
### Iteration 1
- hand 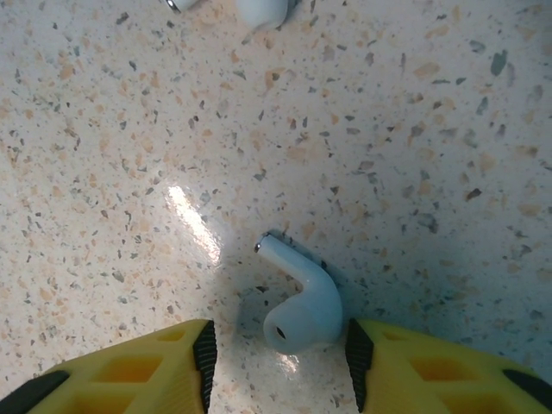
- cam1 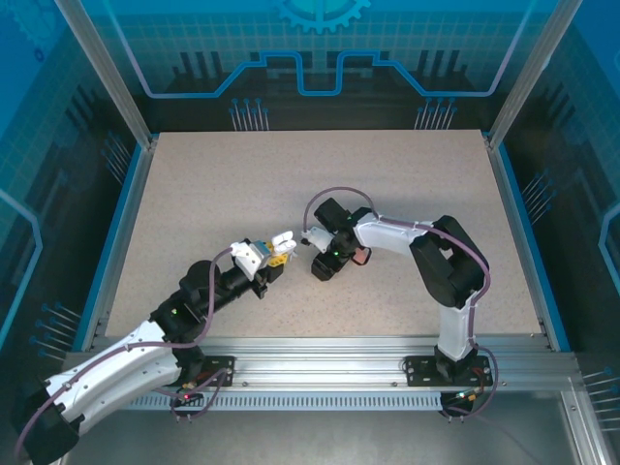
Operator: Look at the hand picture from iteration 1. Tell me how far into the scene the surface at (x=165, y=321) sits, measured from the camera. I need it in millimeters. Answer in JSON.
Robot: {"value_mm": 108}
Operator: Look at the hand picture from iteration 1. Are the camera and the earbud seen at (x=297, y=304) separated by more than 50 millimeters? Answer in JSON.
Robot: {"value": true}

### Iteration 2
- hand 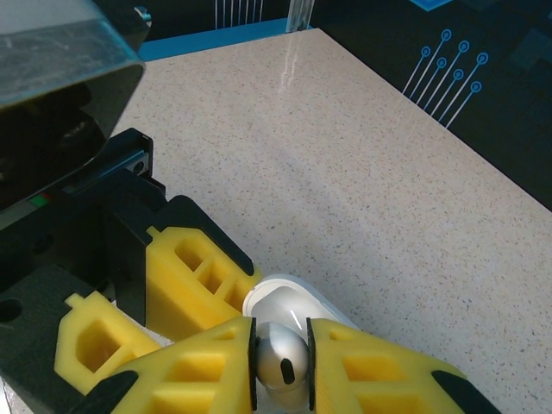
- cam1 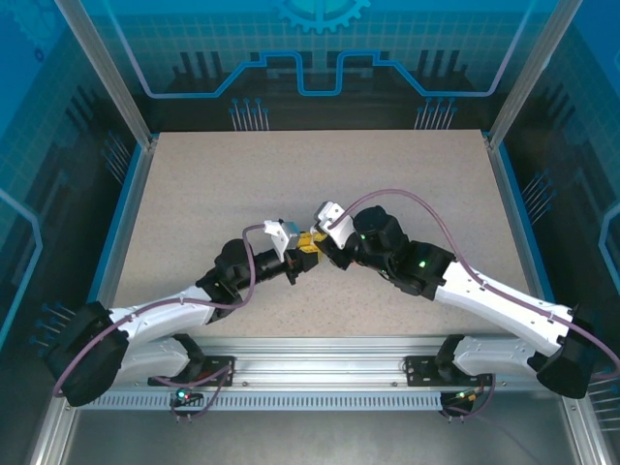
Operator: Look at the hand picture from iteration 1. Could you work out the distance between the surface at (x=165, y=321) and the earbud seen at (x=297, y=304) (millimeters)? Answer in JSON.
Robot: {"value_mm": 48}
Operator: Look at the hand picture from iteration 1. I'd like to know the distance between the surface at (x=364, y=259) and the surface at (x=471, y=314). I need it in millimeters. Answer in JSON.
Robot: {"value_mm": 30}
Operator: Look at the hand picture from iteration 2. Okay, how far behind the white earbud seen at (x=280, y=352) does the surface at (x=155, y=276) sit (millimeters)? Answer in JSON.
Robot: {"value_mm": 30}
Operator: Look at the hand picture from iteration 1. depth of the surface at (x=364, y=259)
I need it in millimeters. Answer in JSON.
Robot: {"value_mm": 89}
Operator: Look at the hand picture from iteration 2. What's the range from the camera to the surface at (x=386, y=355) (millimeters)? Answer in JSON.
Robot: {"value_mm": 68}
